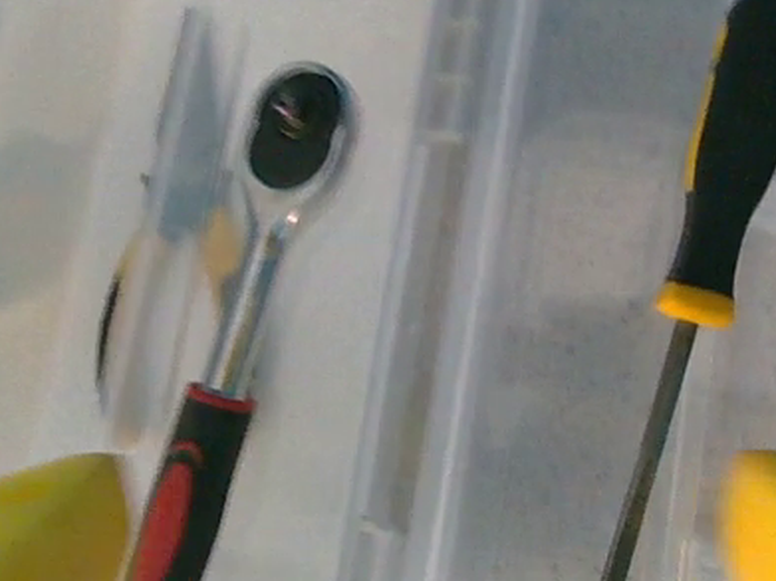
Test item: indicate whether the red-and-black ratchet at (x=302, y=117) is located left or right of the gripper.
left
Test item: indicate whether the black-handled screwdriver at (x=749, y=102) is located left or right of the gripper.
right
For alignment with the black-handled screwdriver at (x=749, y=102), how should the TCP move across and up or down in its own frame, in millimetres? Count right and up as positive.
[57, 28]
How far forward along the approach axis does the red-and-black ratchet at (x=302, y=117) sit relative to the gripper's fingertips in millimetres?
113
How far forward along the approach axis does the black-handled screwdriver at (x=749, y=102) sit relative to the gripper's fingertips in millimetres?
61
